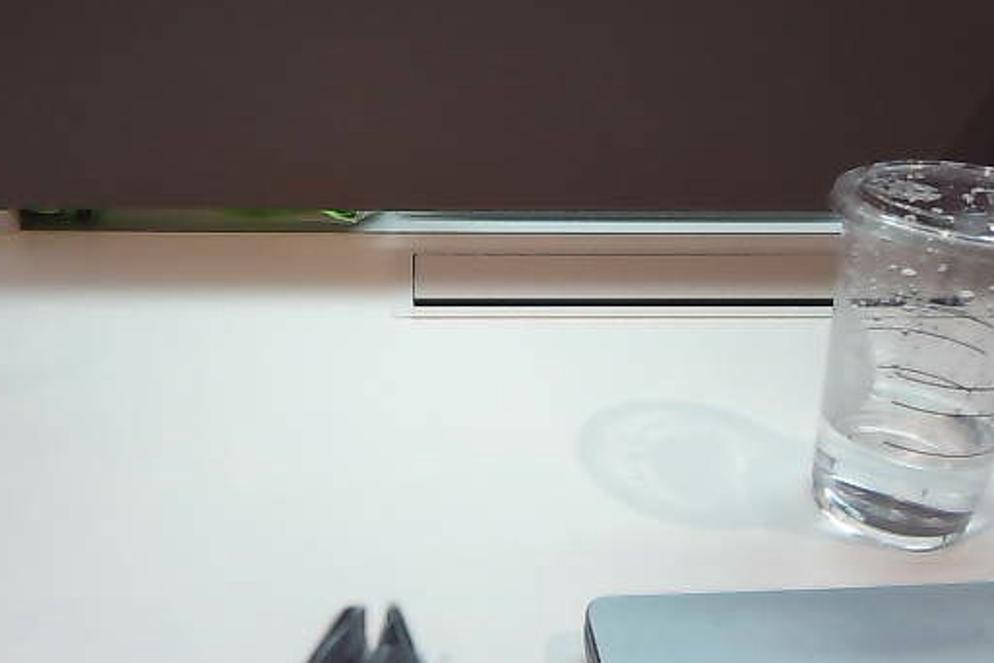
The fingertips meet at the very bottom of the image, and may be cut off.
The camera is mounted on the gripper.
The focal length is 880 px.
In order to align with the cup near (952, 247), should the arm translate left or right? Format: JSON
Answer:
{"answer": "right"}
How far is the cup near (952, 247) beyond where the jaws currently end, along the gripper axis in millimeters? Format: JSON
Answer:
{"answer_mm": 215}
